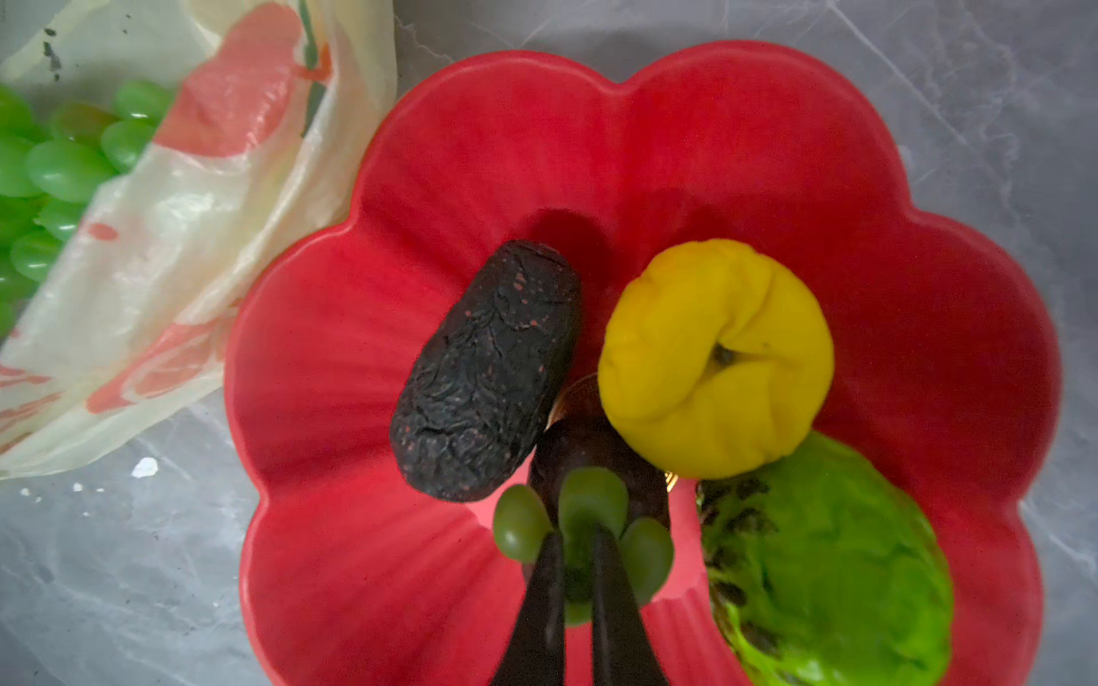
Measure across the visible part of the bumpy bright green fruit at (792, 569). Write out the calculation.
Actual size ≈ 6.5 cm
Opposite edges: (709, 581), (940, 549)
Size in the image = √((940 − 709)² + (581 − 549)²) = 233 px
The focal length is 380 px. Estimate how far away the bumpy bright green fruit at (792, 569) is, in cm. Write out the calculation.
Depth = focal length × actual size ÷ size in the image = 380 × 6.5 ÷ 233 = 10.6 cm
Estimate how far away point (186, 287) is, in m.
0.100
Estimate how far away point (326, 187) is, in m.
0.106
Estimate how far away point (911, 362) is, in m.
0.126
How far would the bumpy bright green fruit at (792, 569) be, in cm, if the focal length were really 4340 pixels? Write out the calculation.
Depth = focal length × actual size ÷ size in the image = 4340 × 6.5 ÷ 233 = 121.1 cm
